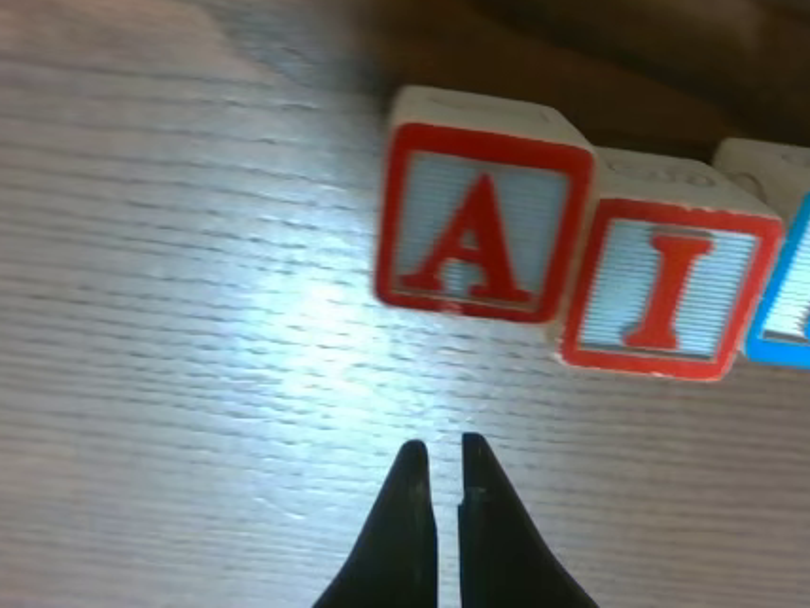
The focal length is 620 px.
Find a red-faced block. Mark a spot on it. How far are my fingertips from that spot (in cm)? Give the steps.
Where the fingertips would meet: at (426, 490), depth ≈ 9.5 cm
Red-faced block: at (684, 239), depth ≈ 9.0 cm
Ahead = object depth - fingertip depth = 9.0 - 9.5 = -0.5 cm
Right of the fingertips ≈ 3.8 cm
Down from the fingertips ≈ -3.9 cm
Distance = √(ahead² + right² + down²) = √((-0.5)² + 3.8² + (-3.9)²) = 5.5 cm
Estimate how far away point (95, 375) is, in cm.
13.8
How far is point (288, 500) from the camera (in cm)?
15.4
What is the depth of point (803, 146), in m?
0.115
